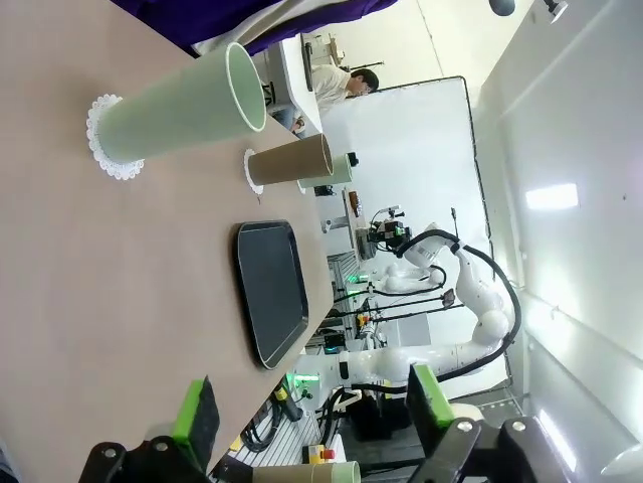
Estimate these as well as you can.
Please report the distance between the lens and the point at column 167, row 365.
Options: 14 inches | 48 inches | 32 inches | 21 inches

14 inches

I need to know which of the point at column 134, row 462 and the point at column 469, row 195 is farther from the camera.
Options: the point at column 134, row 462 | the point at column 469, row 195

the point at column 469, row 195

Check whether the distance from the camera to the point at column 444, row 184 exceeds 60 inches.
Options: No | Yes

Yes

Determine the distance from the point at column 470, row 360 to the point at column 444, row 184.
Options: 431 inches | 104 inches | 167 inches | 268 inches

104 inches

Which of the point at column 533, row 55 and the point at column 470, row 360 is at the greater distance from the camera?
Options: the point at column 470, row 360 | the point at column 533, row 55

the point at column 533, row 55

what is distance of the point at column 123, row 152 to the camera
Options: 6 inches | 13 inches

13 inches

